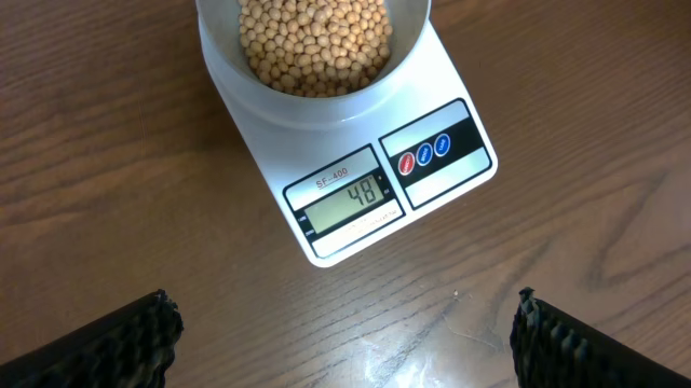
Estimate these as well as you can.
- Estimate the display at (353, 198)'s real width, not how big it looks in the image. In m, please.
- I'd estimate 0.018 metres.
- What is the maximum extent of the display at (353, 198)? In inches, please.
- I make the display at (353, 198) about 2.0 inches.
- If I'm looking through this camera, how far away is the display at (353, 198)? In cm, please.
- Approximately 23.8 centimetres.
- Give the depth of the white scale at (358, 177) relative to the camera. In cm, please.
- 23.7 centimetres or so.
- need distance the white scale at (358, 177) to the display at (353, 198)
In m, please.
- Around 0.015 metres.
